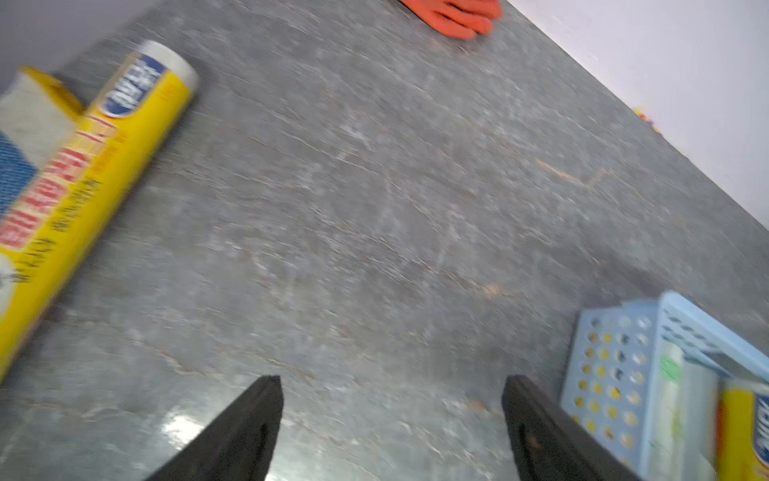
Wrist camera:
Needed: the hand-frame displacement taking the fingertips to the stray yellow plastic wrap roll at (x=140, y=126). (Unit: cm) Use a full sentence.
For the tool tip to get to the stray yellow plastic wrap roll at (x=140, y=126), move it 18.4 cm to the left, 6.7 cm up and 15.2 cm forward.
